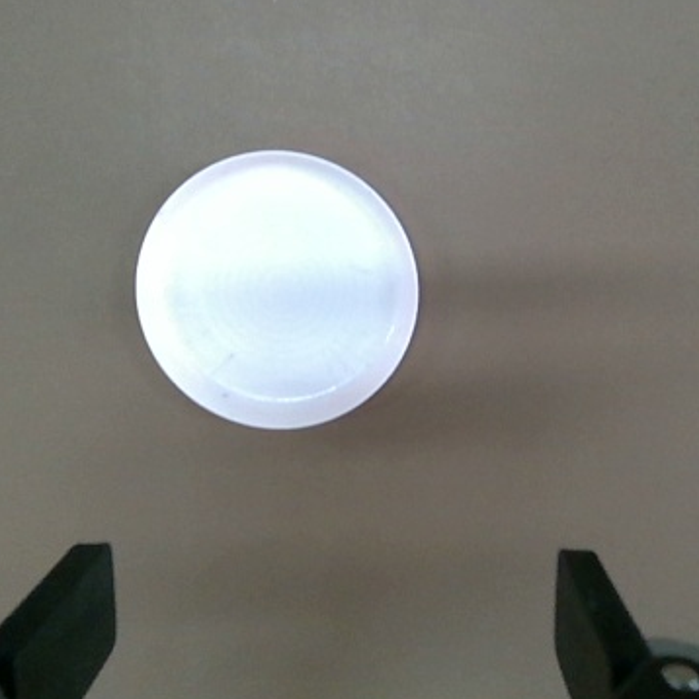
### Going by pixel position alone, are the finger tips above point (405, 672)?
Yes.

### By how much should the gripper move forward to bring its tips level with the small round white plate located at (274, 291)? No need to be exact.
36 cm.

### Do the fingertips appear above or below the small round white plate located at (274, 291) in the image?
Below.

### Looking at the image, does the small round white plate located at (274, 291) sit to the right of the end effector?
No.

